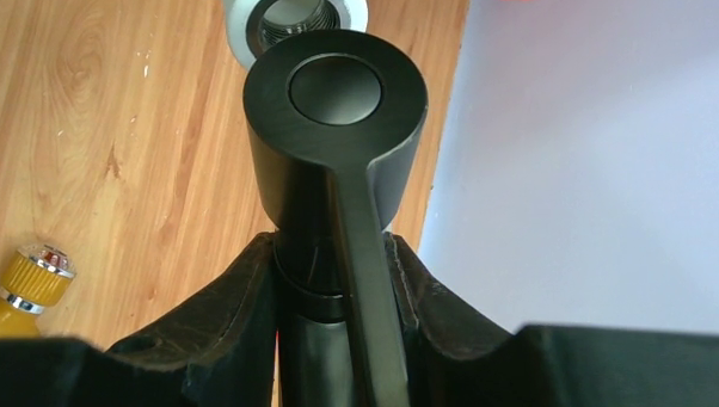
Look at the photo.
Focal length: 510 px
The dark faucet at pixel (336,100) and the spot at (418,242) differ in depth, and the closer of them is the dark faucet at pixel (336,100).
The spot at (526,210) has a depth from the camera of 72.4cm.
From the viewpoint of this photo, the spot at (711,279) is 60.7cm away.
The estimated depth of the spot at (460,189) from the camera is 77.8cm.
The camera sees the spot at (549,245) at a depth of 70.2cm.
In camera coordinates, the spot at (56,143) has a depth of 32.5cm.
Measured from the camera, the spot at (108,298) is 37.5cm away.
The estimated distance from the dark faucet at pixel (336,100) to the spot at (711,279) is 67.2cm.
